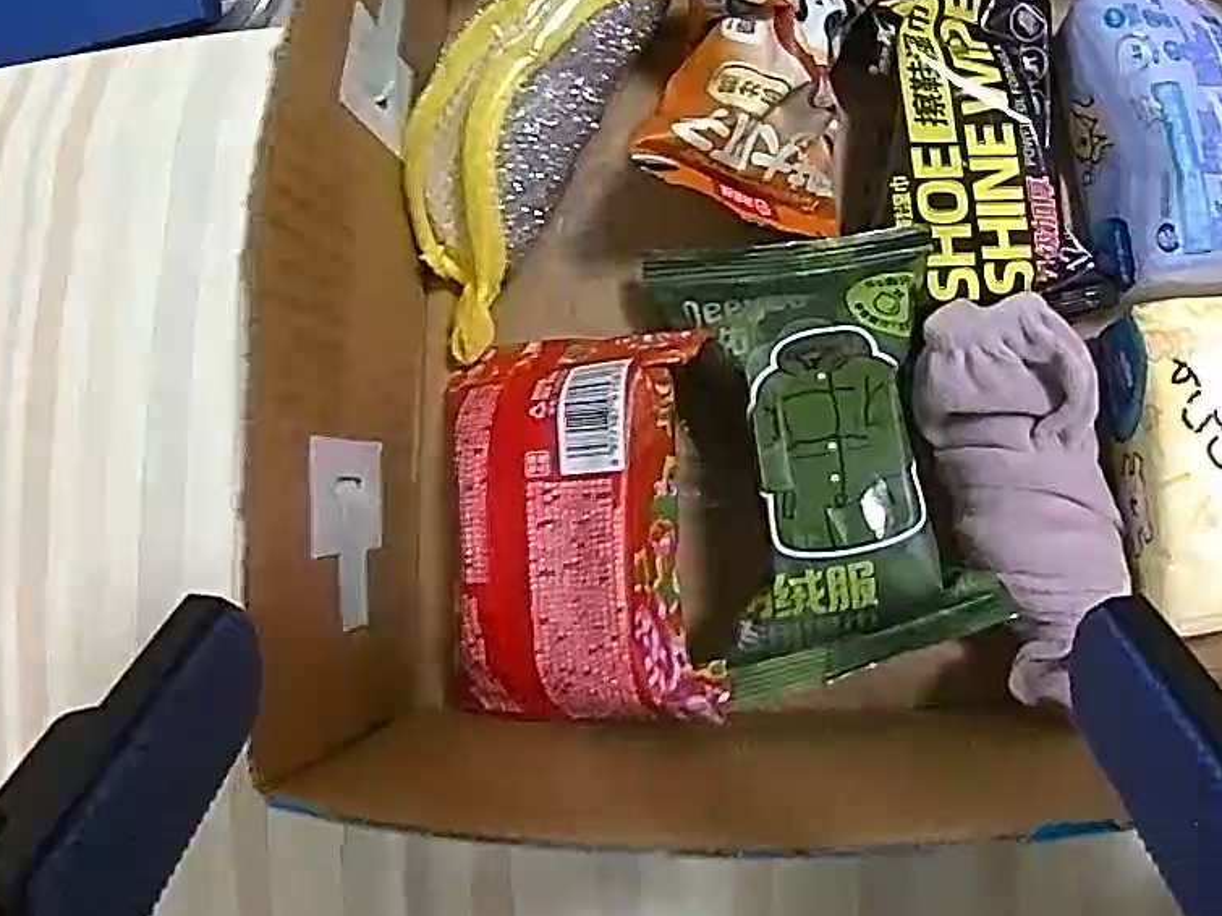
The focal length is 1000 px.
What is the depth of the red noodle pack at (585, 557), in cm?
27.2
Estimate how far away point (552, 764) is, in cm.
22.9
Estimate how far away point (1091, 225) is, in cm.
29.7
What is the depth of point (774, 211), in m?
0.290
